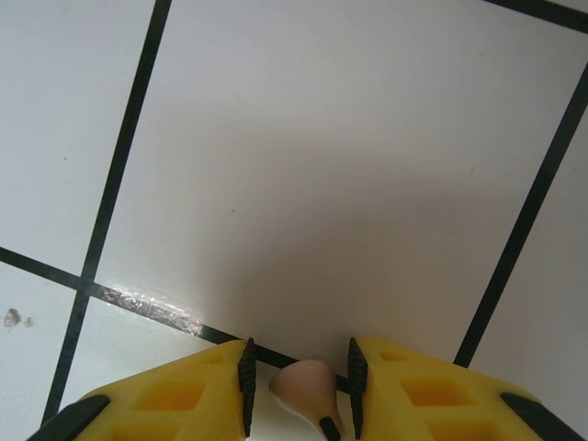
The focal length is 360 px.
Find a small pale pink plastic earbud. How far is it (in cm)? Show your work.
Pixel: (305, 386)
Edges: (302, 416), (335, 375)
Size in pixels = sqrt((335 - 302)^2 + (416 - 375)^2) = 53 px
Real size ≈ 1.3 cm
Depth = focal length * real size / size in pixels = 360 * 1.3 / 53 = 8.8 cm
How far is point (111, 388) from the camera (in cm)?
6.6
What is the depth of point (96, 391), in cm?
6.5
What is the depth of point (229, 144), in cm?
9.0
